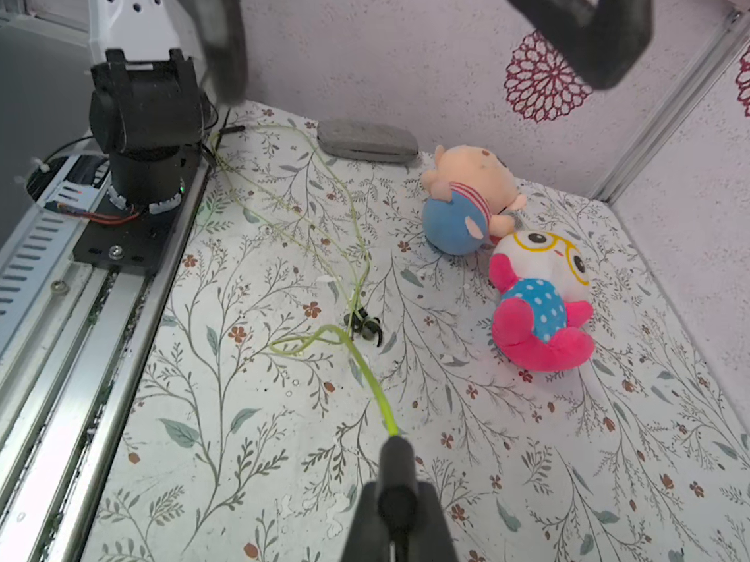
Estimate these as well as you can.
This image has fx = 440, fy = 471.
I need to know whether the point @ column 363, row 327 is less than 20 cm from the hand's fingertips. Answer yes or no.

no

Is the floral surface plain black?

No, it is white with a leaf and flower pattern.

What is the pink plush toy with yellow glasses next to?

Another plush toy, in blue

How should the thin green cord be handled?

Gently, without pulling or tangling it

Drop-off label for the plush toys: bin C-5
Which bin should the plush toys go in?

The plush toys should go in bin C-5.

